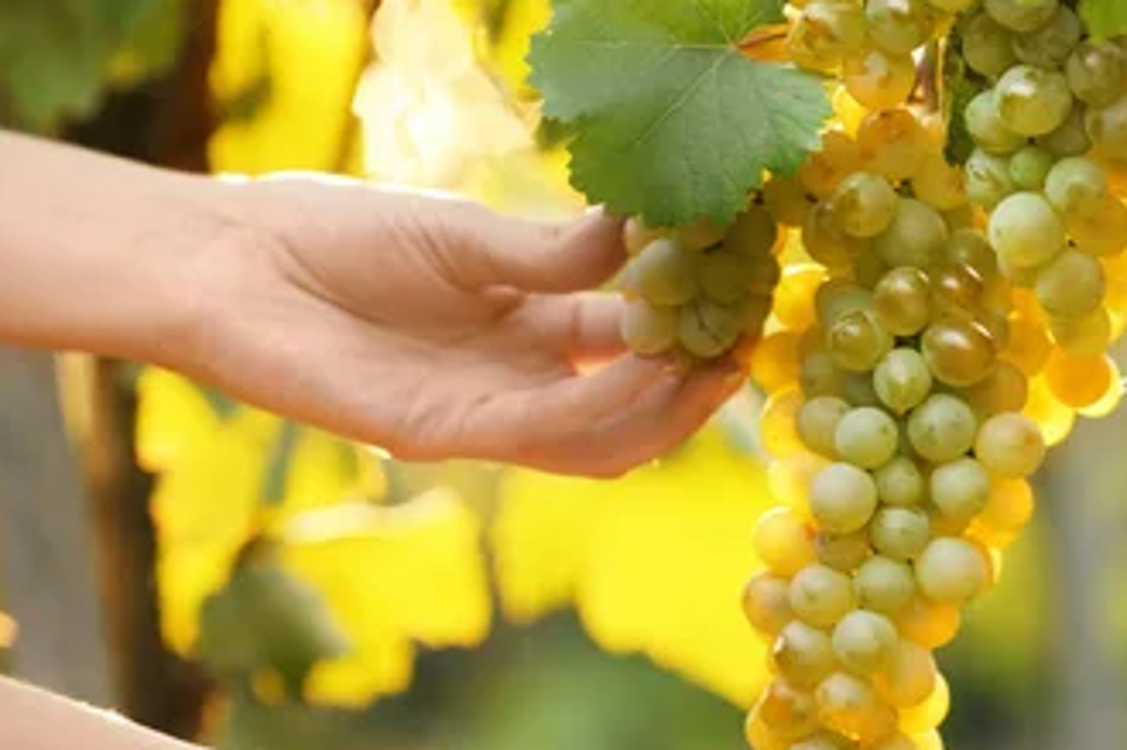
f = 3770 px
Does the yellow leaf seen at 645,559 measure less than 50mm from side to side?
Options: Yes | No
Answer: No
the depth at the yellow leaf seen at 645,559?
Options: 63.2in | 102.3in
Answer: 63.2in
